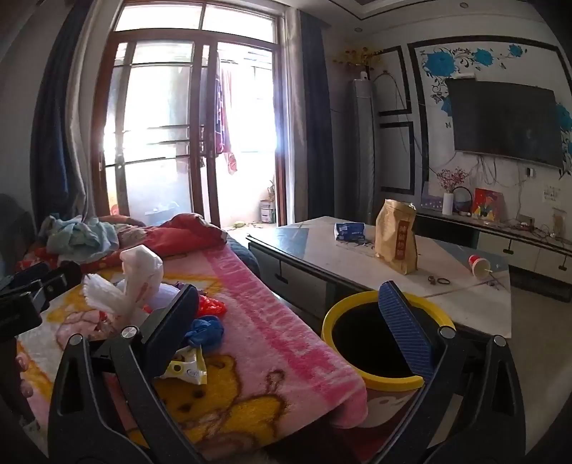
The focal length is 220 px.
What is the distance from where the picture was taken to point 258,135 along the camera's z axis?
2693 millimetres

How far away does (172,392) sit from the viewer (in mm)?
177

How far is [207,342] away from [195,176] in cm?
165.7

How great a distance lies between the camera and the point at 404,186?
2.169m

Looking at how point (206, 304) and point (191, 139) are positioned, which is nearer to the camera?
point (206, 304)

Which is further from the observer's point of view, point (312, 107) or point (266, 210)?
point (266, 210)

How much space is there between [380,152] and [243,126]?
167.6cm

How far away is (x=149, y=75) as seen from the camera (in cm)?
126.4

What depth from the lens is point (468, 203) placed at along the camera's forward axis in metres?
1.546

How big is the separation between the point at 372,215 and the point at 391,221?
1.668 meters

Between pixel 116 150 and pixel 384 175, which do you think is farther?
pixel 384 175

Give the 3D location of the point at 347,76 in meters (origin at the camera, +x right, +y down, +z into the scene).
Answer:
(0.745, -1.838, 2.145)

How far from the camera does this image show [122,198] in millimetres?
1377

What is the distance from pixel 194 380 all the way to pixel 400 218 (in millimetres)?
746

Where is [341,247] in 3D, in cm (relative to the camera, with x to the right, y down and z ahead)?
(26.5, 9.4, 102.0)

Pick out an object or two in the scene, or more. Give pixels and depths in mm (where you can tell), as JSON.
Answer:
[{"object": "brown paper bag", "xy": [397, 239], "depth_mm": 709}, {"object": "blue packet", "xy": [349, 230], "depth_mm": 1115}, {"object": "yellow-rimmed bin", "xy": [393, 384], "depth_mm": 227}, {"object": "low marble-topped table", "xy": [322, 257], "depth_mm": 918}, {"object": "tipped red paper cup", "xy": [479, 266]}]

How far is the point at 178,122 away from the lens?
1528 mm

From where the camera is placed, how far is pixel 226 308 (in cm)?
35.2
